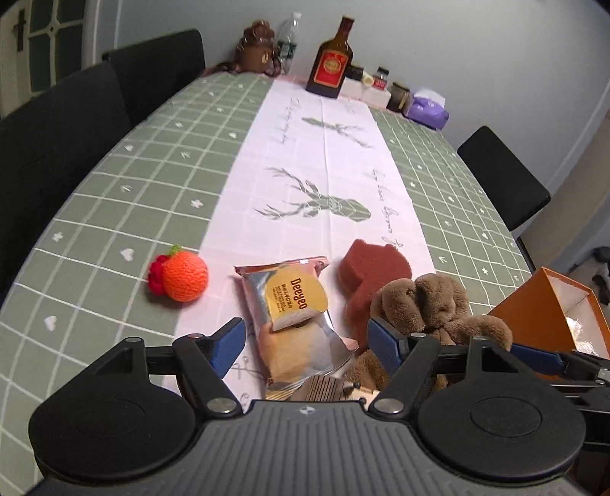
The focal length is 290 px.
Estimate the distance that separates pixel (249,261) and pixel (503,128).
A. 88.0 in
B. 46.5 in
B. 46.5 in
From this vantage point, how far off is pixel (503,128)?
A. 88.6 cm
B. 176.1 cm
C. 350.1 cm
A. 88.6 cm
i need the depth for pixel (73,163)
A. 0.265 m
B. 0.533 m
A. 0.265 m
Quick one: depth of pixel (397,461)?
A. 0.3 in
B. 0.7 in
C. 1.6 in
C. 1.6 in
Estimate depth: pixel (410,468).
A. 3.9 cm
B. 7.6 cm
A. 3.9 cm
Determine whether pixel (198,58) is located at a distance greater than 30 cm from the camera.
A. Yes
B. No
A. Yes
